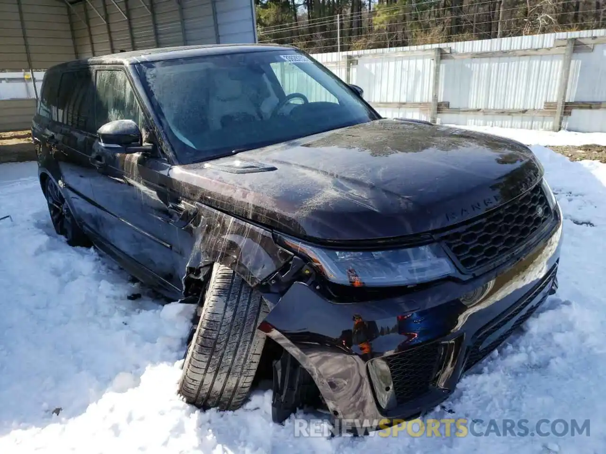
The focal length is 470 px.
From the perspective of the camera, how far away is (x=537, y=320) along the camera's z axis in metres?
2.81

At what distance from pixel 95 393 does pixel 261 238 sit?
4.68 feet

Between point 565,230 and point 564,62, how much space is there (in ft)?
23.7

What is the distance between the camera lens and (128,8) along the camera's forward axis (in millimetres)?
14617

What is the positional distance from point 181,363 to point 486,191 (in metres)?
1.88

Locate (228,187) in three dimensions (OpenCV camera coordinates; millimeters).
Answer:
(-348, -184, 2205)

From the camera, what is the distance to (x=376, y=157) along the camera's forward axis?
7.57 feet

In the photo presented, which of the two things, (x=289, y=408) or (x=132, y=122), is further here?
(x=132, y=122)

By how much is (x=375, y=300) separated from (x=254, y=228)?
62cm

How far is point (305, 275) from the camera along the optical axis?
6.11 ft

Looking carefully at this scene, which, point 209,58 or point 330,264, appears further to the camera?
point 209,58

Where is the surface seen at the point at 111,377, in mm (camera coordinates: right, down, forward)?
(-1103, 870, 2730)

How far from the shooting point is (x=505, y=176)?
7.11 ft

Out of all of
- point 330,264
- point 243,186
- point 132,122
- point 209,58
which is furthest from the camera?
point 209,58

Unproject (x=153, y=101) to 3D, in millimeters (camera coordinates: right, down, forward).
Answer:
(-889, -745, 2814)

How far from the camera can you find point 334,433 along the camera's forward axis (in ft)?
7.11

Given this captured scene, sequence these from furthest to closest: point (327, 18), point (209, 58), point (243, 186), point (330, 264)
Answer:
point (327, 18), point (209, 58), point (243, 186), point (330, 264)

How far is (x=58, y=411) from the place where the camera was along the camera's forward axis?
254 cm

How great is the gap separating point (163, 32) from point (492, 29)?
43.3 feet

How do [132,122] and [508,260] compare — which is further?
[132,122]

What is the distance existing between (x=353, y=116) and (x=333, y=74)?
771 mm

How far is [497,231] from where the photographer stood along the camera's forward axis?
2.06 meters

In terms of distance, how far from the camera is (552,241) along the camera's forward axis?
2.38 metres
